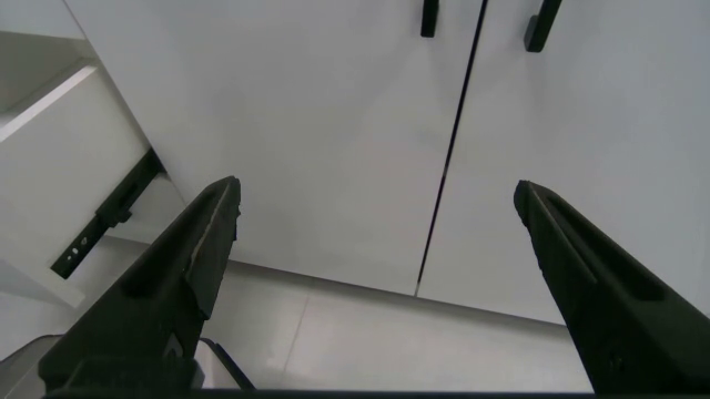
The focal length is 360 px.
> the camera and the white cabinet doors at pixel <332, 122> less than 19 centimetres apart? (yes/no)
No
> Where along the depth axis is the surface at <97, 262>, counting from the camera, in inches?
Roughly 29.0 inches
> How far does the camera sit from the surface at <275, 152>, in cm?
Roughly 41.6 centimetres
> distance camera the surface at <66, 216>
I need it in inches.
Roughly 14.9 inches
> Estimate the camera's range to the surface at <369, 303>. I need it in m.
Roughly 0.650 metres
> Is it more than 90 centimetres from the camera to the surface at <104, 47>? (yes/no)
No
